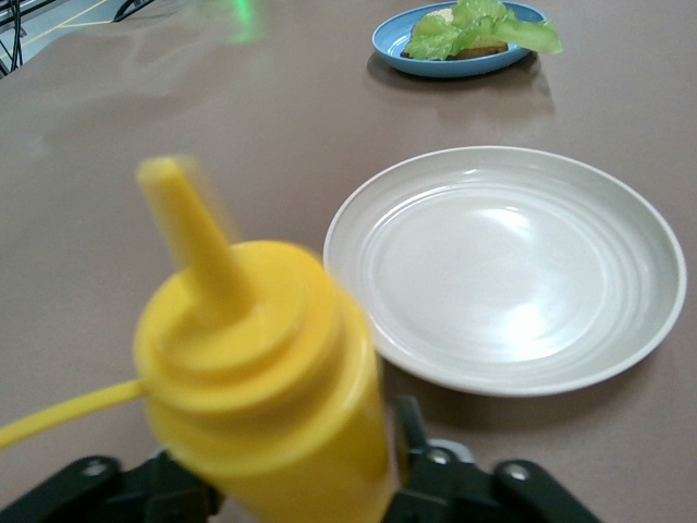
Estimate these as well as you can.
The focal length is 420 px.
[request] Assuming camera axes x right, y up, z backward, what's the position vector of the bread slice with respect to the gripper fingertips, in centimeters?
[reply] 15.0, 28.7, -27.8
[request] What are the camera-frame x, y, z coordinates of the yellow squeeze bottle, in centimeters? The axes are x right, y up, z backward.
[reply] -1.4, -1.6, -6.5
